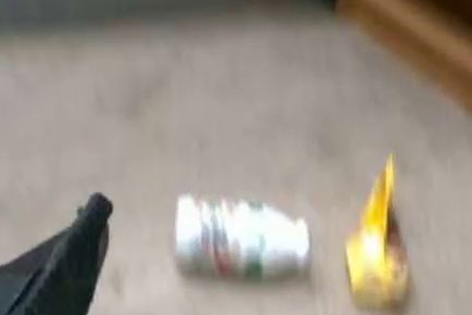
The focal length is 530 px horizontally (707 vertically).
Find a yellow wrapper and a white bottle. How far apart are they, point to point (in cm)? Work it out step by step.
Yellow wrapper: at (378, 259), depth ~ 56.8 cm
White bottle: at (226, 237), depth ~ 50.7 cm
Offset across the image ~ 15.5 cm
Depth offset = 56.8 - 50.7 = 6.1 cm
Straight-line distance = sqrt(offset across the image**2 + depth offset**2) = sqrt(15.5**2 + 6.1**2) = 16.7 cm
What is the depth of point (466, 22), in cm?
122.1
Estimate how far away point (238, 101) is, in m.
0.79
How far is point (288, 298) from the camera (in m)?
0.52
